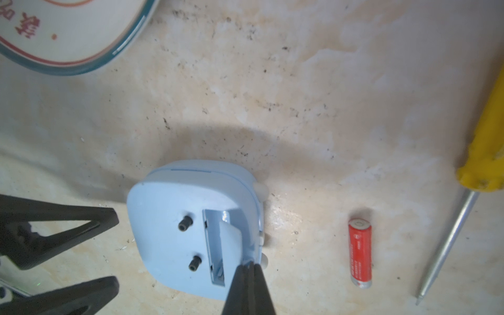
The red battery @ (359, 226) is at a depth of 12 centimeters.
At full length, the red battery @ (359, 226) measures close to 5 centimeters.
